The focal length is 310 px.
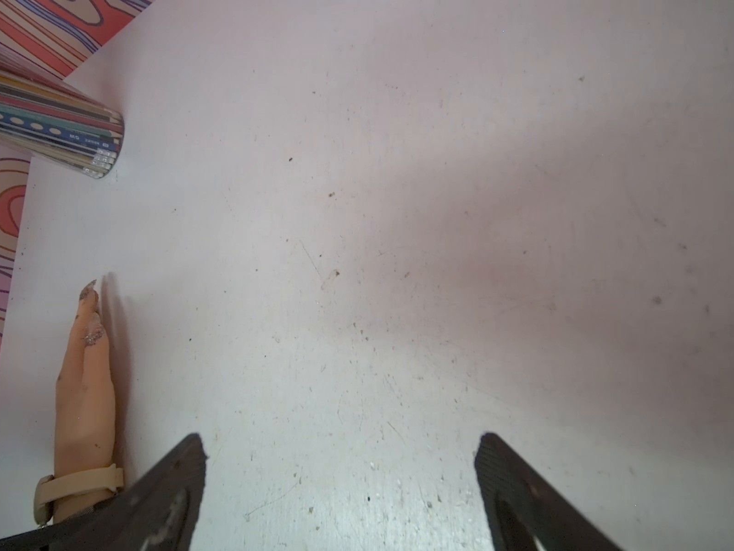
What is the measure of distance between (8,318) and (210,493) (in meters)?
0.492

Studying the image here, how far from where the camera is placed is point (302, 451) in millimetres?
194

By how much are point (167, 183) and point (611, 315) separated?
36.4cm

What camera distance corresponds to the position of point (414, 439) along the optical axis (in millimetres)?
168

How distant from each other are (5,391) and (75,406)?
28.8 cm

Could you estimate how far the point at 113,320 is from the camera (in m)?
0.307

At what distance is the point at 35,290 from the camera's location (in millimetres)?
405

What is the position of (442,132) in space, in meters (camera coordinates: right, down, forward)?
(0.044, -0.080, 0.188)

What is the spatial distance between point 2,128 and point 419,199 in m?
0.414

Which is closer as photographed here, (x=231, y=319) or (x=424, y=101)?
(x=424, y=101)

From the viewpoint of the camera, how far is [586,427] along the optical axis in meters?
0.140

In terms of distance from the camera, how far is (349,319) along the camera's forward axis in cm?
19.4

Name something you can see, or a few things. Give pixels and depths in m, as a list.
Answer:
- watch (80, 485): 0.235 m

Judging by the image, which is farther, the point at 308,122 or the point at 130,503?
the point at 308,122

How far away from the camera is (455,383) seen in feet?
0.536

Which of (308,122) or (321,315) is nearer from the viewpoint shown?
(321,315)

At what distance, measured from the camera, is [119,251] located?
32.1 centimetres

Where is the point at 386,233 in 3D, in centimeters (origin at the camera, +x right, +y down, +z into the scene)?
(1.2, -2.5, 19.3)
